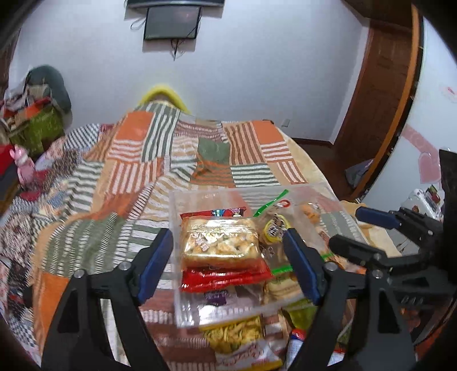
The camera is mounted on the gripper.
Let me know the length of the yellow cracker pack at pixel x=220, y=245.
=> 7.4 centimeters
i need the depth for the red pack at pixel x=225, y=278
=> 15.2 centimeters
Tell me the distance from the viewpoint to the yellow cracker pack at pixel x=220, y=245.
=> 15.4 centimeters
